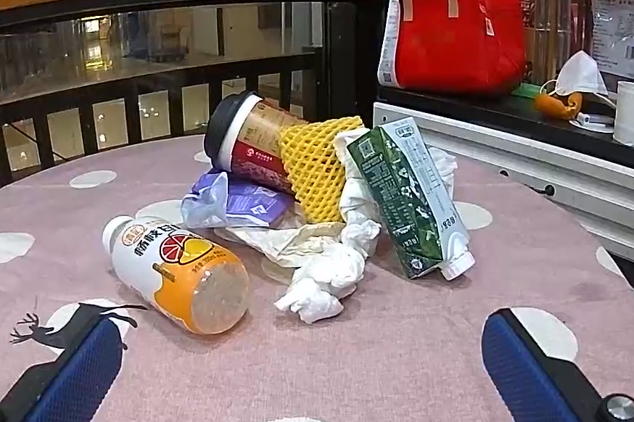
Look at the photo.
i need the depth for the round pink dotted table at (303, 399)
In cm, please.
About 23.6 cm from the camera.

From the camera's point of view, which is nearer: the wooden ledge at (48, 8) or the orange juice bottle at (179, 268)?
The orange juice bottle, by the look of it.

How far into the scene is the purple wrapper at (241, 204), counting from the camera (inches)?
Looks like 15.3 in.

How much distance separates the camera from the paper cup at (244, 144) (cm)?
That's 41.4 cm.

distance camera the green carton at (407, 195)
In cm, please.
Roughly 32.5 cm.

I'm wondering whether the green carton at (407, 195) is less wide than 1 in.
Nope.

